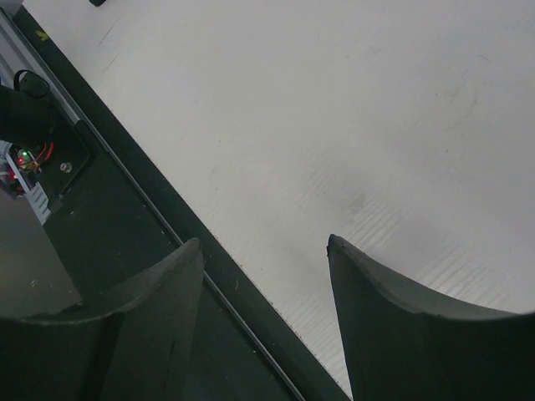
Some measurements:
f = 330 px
Distance from the end of the fingers to the dark strip near (314, 383), please. (Unit: cm) Answer: 17.5
